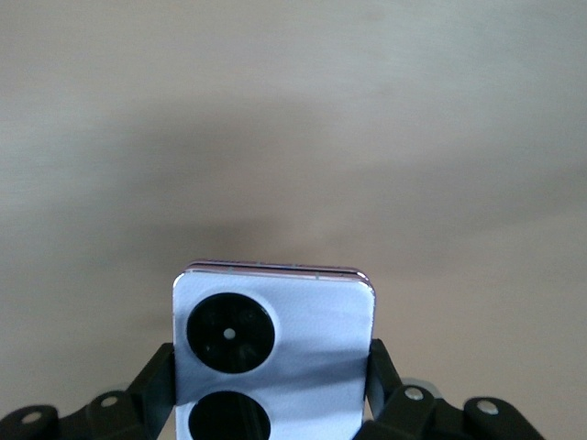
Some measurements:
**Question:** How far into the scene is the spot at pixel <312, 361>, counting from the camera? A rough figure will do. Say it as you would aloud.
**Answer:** Five inches

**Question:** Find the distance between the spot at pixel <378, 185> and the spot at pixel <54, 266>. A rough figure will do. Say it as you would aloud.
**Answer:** Ten inches

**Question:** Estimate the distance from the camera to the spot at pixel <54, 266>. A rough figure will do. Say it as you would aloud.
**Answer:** Eleven inches

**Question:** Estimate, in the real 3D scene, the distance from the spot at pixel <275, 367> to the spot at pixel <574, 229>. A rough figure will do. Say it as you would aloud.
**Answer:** Eleven inches

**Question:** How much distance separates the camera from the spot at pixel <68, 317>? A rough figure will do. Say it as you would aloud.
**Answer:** Eleven inches

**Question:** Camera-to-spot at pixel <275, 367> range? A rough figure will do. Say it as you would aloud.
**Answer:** Five inches

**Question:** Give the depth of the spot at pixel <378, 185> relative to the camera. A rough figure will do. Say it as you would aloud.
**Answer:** Ten inches

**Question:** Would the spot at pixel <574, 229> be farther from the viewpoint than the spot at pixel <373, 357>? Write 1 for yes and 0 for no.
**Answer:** 1

